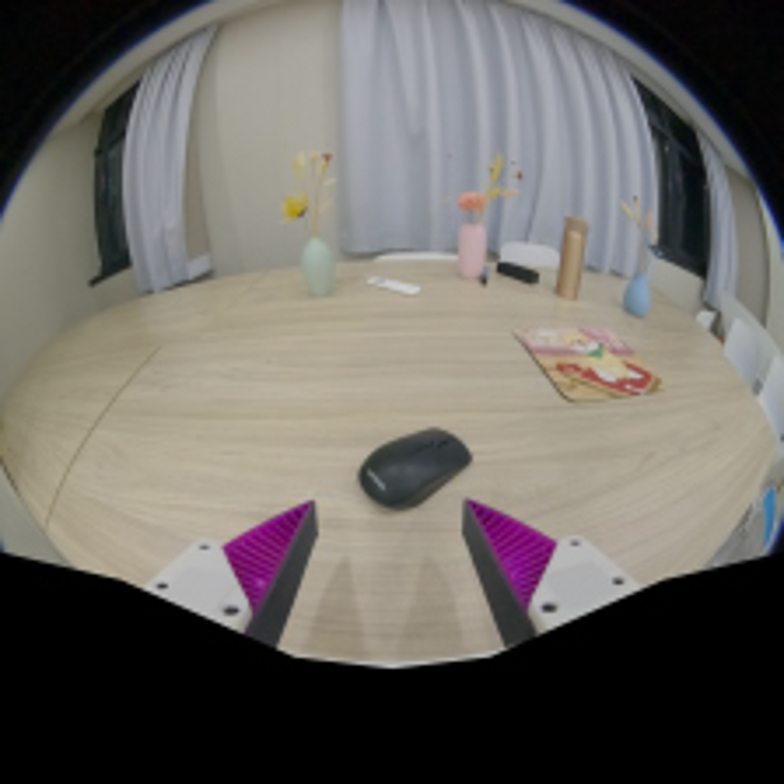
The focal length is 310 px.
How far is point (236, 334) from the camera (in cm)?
53.5
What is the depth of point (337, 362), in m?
0.44
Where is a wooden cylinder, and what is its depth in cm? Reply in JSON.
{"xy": [575, 229], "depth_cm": 55.5}
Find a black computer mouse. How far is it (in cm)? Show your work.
Position in the image: (404, 470)
Opposite edges: (393, 441), (432, 490)
Span in the image = √((432 − 393)² + (490 − 441)²) = 63 px
Physical span ≈ 5.5 cm
Depth = focal length × physical span ÷ span in the image = 310 × 5.5 ÷ 63 = 27.1 cm
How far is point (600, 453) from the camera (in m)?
0.29
